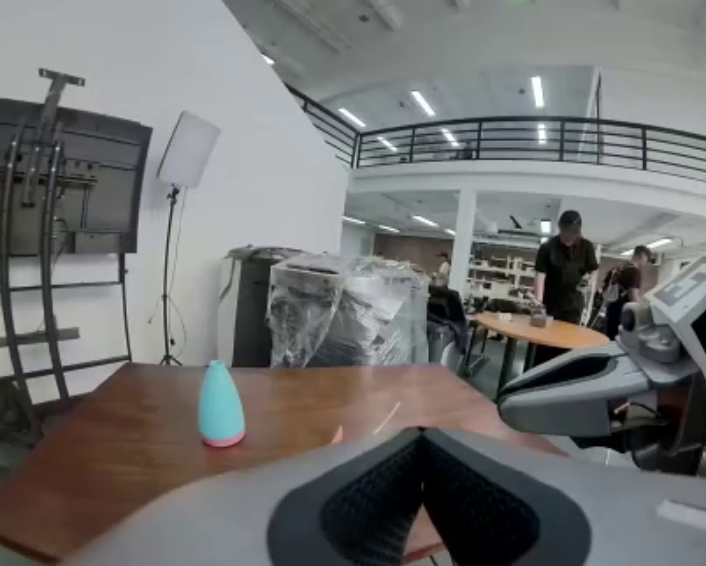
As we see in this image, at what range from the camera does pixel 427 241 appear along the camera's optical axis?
229.33 inches

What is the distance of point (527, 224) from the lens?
4028 millimetres

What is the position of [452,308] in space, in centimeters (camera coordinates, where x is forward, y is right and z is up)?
(175.0, 68.5, -17.6)

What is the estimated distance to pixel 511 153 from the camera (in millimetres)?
3530

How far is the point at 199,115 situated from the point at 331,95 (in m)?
4.005

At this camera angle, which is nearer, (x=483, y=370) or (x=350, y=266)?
(x=350, y=266)

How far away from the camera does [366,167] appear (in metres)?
4.955

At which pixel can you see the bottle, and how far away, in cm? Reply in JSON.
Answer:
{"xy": [218, 405], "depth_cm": 42.2}

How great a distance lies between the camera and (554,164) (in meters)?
2.910

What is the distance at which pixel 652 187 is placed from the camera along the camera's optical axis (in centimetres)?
204.1

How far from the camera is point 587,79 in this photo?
2568 millimetres

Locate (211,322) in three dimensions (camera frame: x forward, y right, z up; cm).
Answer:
(189.7, -103.3, -27.2)

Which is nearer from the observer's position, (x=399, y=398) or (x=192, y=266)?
(x=399, y=398)

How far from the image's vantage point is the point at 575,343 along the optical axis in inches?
46.62

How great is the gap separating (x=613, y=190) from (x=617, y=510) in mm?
4370

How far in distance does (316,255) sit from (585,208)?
415.0 centimetres

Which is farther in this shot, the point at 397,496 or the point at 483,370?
the point at 483,370

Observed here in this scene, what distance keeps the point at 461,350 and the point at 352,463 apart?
1.912m
